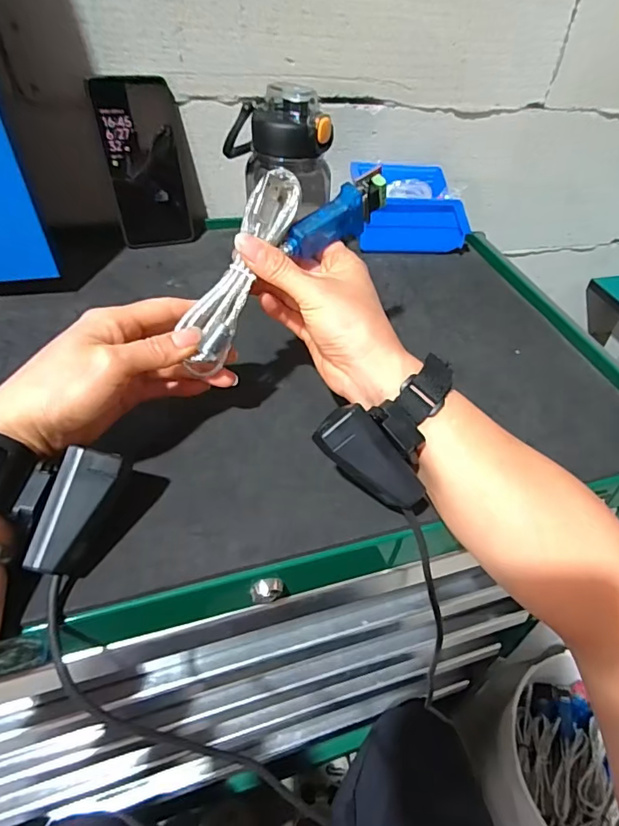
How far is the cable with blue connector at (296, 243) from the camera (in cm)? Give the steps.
Edge pixels: (185, 364), (383, 174)
True span ≈ 18.5 cm
Apparent span = √((383 - 185)² + (364 - 174)²) = 274 px
Focal length ≈ 480 px
Depth = focal length · true span / apparent span = 480 · 18.5 / 274 = 32.4 cm
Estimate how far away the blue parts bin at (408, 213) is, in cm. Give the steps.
Edge pixels: (362, 231), (470, 231)
True span ≈ 13.7 cm
Apparent span = 470 - 362 = 108 px
Depth = focal length · true span / apparent span = 480 · 13.7 / 108 = 60.9 cm
